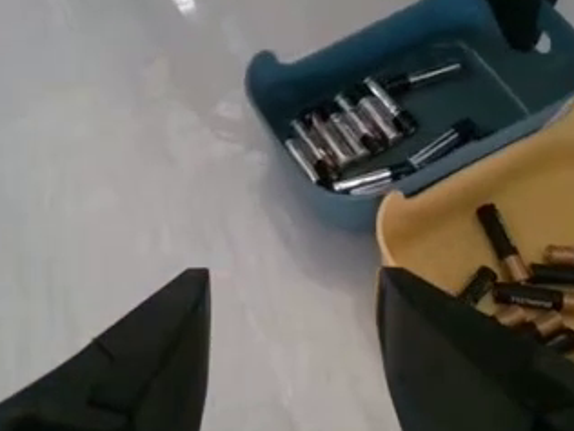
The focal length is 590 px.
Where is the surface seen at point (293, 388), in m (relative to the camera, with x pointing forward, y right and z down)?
(0.288, 0.003, 0.083)

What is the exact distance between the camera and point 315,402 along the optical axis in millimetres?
284

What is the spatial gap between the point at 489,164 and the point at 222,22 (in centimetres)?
20.3

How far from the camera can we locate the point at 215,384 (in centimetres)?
28.9

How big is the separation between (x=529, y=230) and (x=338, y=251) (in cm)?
9.9

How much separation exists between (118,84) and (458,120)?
21.3 cm

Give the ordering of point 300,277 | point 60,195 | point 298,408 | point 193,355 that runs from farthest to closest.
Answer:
point 60,195 > point 300,277 > point 298,408 > point 193,355

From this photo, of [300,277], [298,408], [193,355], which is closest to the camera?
[193,355]

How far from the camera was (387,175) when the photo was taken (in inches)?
12.91

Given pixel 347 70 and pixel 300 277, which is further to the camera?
pixel 347 70

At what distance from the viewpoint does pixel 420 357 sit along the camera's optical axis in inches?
3.54

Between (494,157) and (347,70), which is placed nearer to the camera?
(494,157)

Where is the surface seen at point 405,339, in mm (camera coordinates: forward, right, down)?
(95, 19, 19)

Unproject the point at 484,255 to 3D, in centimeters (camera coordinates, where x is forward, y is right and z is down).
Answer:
(31.2, 10.1, 2.0)

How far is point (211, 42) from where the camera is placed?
0.39m

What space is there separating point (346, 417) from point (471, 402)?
0.22 m

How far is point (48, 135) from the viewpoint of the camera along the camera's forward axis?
0.36 metres

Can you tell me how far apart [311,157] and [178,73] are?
11.3 centimetres

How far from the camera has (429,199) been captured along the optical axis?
30.1 centimetres

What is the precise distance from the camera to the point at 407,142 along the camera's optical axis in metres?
0.34

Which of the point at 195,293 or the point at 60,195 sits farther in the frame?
the point at 60,195

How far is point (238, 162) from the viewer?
347mm

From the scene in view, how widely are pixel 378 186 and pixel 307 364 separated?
3.84 inches
